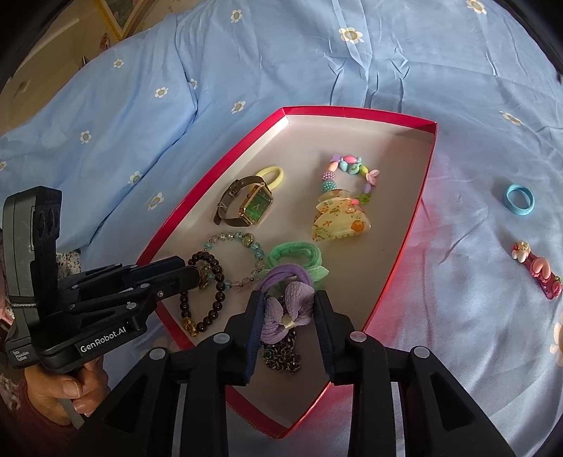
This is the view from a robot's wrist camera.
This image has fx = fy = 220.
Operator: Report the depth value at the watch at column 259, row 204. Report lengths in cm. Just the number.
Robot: 19.0
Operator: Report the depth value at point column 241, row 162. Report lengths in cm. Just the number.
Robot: 25.2
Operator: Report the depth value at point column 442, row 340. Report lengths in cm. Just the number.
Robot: 8.8
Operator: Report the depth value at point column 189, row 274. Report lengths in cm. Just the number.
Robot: 15.1
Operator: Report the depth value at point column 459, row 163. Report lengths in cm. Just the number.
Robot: 15.6
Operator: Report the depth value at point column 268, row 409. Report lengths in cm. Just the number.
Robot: 10.3
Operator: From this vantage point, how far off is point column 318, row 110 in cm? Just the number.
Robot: 23.8
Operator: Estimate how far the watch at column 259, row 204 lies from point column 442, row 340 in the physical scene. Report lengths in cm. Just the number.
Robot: 17.5
